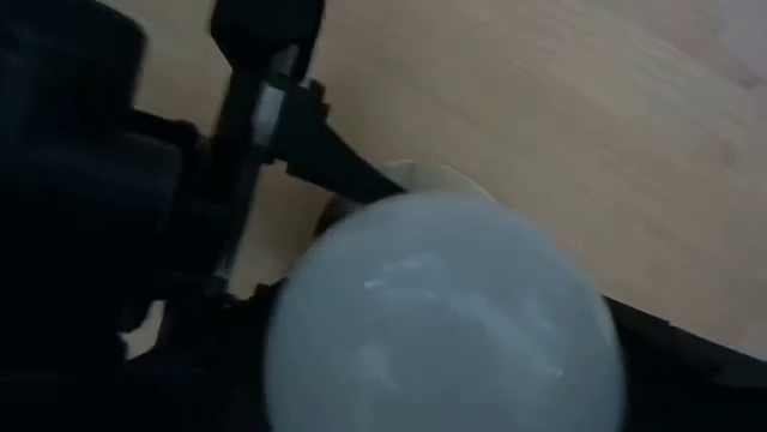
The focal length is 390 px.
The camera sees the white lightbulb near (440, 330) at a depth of 6.5 cm.
